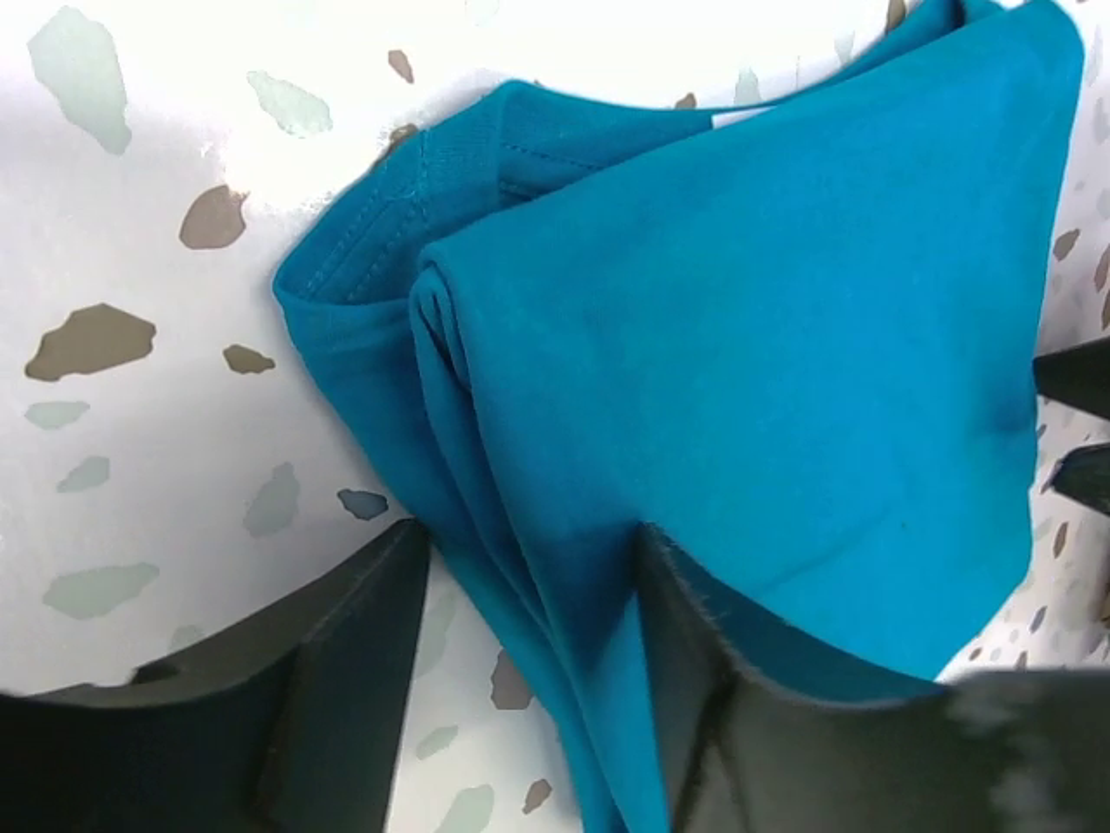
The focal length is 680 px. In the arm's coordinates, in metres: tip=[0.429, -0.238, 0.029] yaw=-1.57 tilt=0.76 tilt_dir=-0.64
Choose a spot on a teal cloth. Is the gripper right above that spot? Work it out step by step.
Teal cloth: at (583, 320)
Going straight down, the gripper lands at: (528, 533)
Error right in the picture ≈ 0.007 m
Error up in the picture ≈ 0.047 m
Picture right, in the arm's axes = (cos(yaw), sin(yaw)) = (cos(-1.57), sin(-1.57)) = (0.001, -1.000)
Picture up, in the arm's axes = (-sin(yaw), cos(yaw)) = (1.000, 0.001)
Move = error right × picture right + error up × picture up = 0.007 × (0.001, -1.000) + 0.047 × (1.000, 0.001) = (0.047, -0.007) m
Goal = tip + move = (0.429, -0.238) + (0.047, -0.007) = (0.476, -0.245) m
Length of the move = √(0.047² + (-0.007)²) = 0.048 m
Lined up (within 0.02 m)? 0.048 ≥ 0.02, so no
